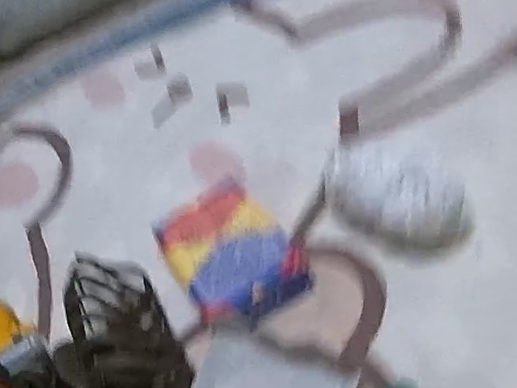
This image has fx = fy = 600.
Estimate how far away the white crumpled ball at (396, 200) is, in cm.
30.3
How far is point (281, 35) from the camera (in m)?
0.422
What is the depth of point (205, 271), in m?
0.325
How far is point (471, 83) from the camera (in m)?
0.343
